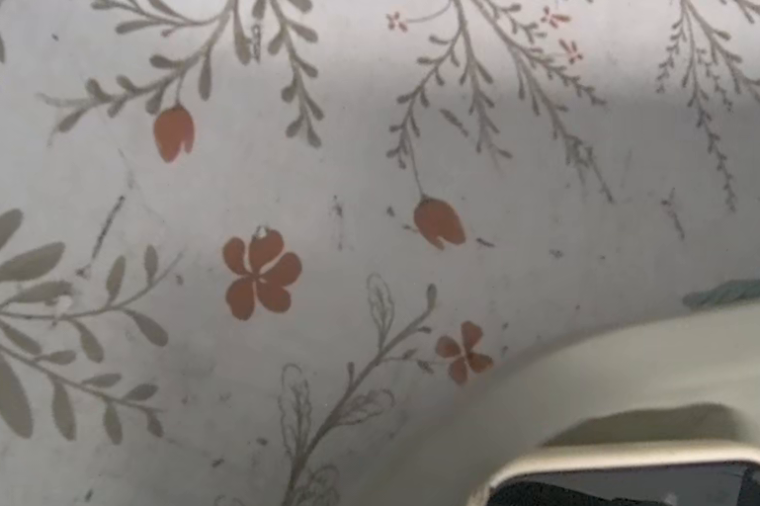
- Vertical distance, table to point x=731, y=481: 15 mm
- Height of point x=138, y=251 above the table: 0 mm
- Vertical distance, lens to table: 132 mm
